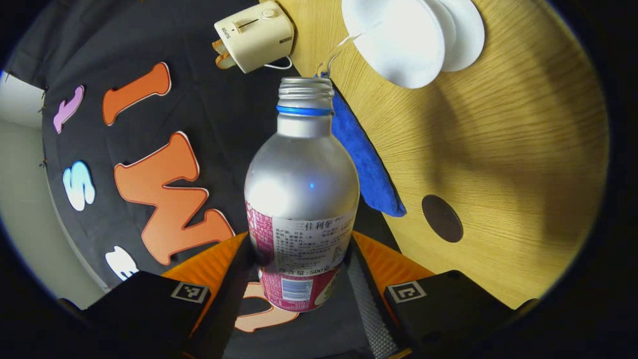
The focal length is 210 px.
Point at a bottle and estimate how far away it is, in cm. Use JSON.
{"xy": [302, 186], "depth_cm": 8.6}
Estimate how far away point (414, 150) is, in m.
0.254
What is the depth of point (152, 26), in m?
0.416
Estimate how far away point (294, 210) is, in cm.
8.6
